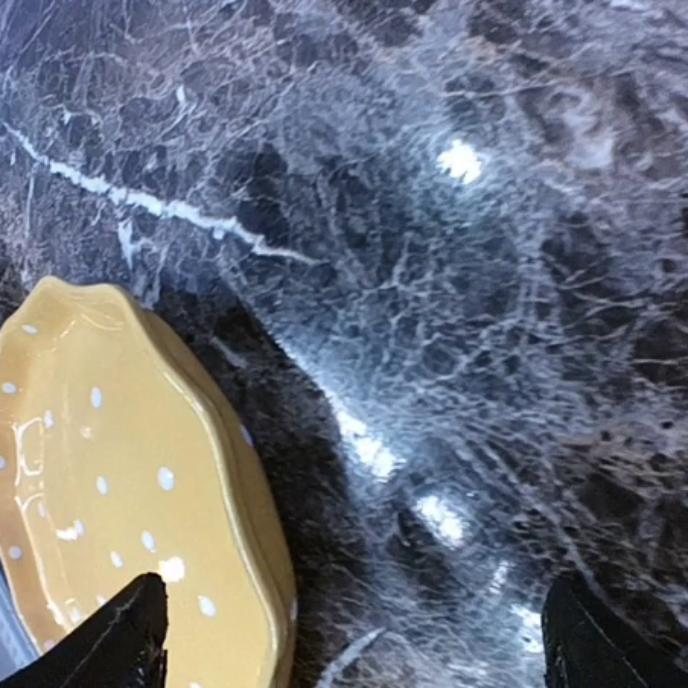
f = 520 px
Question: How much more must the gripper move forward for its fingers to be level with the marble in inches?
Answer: ~1.7 inches.

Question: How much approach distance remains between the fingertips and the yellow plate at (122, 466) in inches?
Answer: ~2.6 inches.

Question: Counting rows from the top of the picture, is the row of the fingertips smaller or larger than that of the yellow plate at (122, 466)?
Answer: Larger.

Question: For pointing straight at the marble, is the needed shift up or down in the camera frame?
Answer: Up.

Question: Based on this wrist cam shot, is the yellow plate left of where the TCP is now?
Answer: Yes.

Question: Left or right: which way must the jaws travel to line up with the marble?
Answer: Right.

